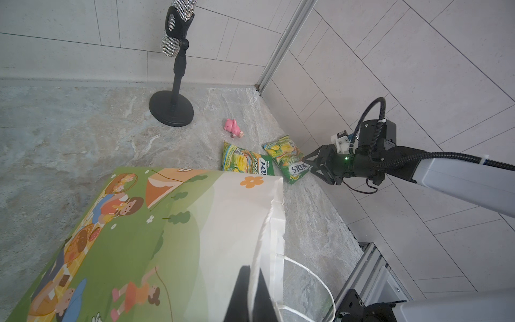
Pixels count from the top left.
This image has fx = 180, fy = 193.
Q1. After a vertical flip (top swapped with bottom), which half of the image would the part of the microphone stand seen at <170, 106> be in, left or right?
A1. left

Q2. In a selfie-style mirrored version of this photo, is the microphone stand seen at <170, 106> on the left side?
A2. no

